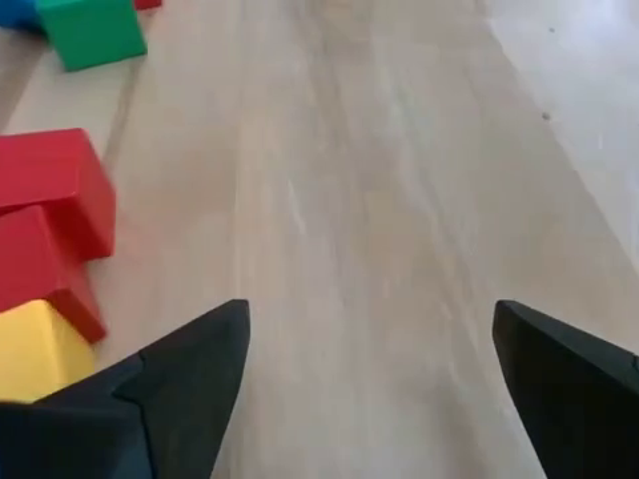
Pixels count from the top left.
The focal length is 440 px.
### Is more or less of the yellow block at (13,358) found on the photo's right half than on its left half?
Less

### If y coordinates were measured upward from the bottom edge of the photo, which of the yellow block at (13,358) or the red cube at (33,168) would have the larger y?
The red cube

